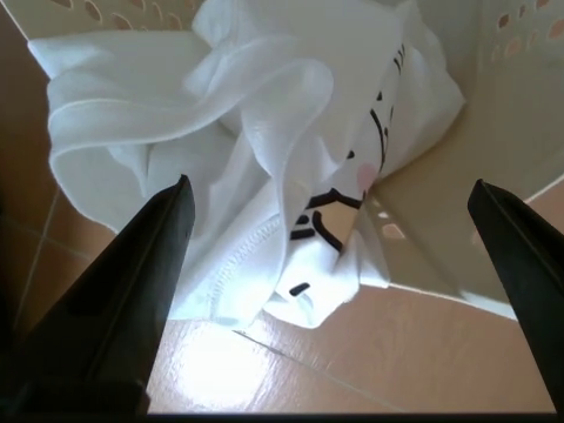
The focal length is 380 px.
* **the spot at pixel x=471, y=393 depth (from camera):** 53 cm
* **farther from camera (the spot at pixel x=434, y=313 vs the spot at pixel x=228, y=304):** the spot at pixel x=434, y=313
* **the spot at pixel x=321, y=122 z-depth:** 17 cm
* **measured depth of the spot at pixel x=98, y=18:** 27 cm
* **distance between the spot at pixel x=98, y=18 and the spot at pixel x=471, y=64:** 37 cm
